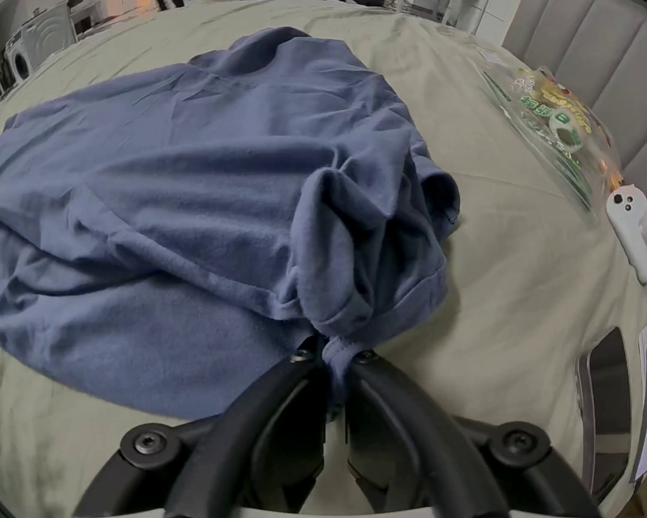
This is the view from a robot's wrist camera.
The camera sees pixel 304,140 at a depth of 12.6cm.
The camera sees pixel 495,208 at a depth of 15.7cm.
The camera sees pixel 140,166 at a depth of 13.4cm.
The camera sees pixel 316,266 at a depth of 8.7cm.
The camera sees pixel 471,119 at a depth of 21.0cm.
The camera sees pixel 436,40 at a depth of 36.1cm.
